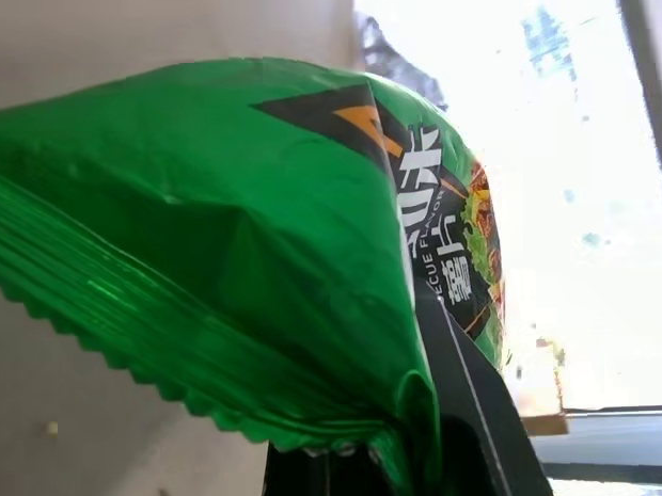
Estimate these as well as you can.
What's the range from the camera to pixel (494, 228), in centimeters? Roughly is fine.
~13 cm.
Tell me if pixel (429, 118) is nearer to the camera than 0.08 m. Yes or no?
No.
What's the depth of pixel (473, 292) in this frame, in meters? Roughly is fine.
~0.12 m.
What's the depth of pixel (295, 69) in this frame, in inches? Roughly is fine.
~3 in.
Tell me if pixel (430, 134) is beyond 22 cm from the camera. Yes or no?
No.
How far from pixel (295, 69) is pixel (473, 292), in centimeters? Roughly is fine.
~8 cm.
